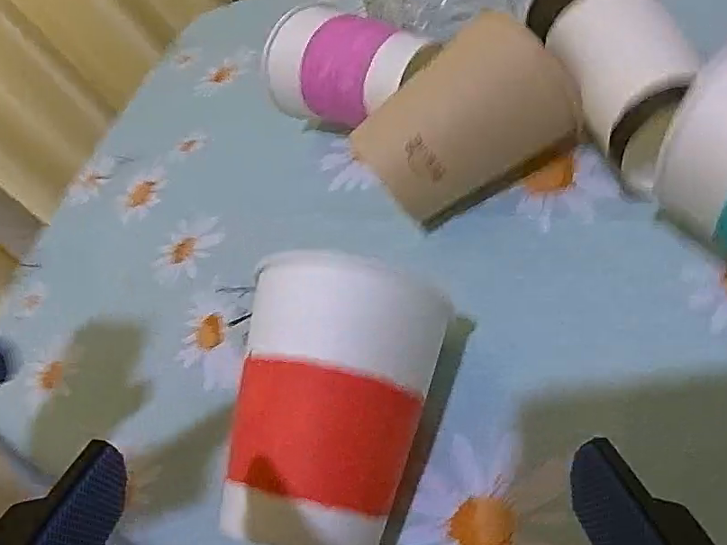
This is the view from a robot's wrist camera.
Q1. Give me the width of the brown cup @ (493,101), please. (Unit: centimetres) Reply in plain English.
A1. From the image, the width of the brown cup @ (493,101) is estimated at 5.6cm.

